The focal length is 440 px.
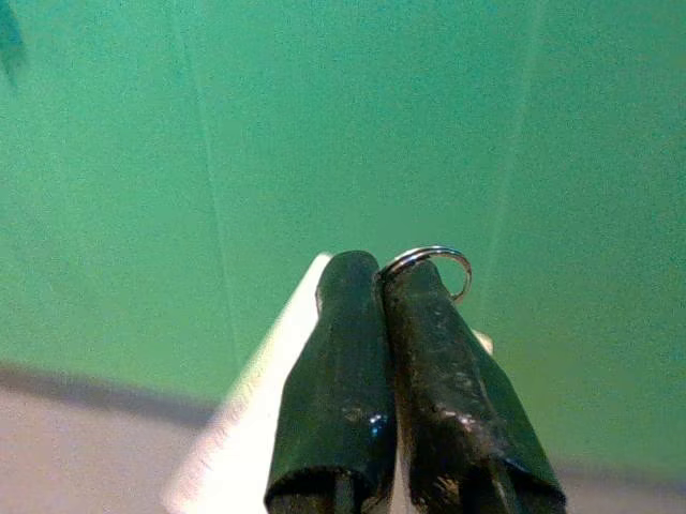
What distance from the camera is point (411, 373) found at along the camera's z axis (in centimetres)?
6.2

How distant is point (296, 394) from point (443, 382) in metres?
0.020

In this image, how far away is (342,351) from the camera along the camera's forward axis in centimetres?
6.1

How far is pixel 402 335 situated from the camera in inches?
2.67

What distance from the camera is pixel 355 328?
0.065 meters

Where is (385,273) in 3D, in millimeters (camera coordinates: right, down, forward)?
(9, 4, 89)

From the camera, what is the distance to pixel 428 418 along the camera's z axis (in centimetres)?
5.7

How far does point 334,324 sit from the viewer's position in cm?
6.6

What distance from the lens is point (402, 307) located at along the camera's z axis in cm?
7.4

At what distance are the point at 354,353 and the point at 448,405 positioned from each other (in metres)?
0.014

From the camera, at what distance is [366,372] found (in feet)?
0.192

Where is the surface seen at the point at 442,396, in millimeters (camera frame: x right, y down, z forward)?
(13, 19, 58)

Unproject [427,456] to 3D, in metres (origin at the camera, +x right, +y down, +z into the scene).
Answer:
(0.011, 0.027, 0.058)

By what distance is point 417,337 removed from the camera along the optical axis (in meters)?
0.066
